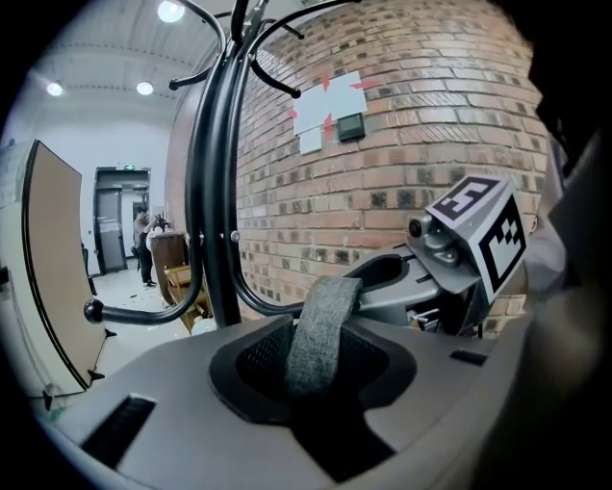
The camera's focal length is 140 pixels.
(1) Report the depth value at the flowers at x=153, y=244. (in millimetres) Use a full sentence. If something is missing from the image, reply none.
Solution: none
(2) What is the distance between the camera and the pole at x=215, y=192, in millimetres? Use a full sentence. If something is missing from the image, reply none.
Solution: The pole at x=215, y=192 sits 124 millimeters from the camera.
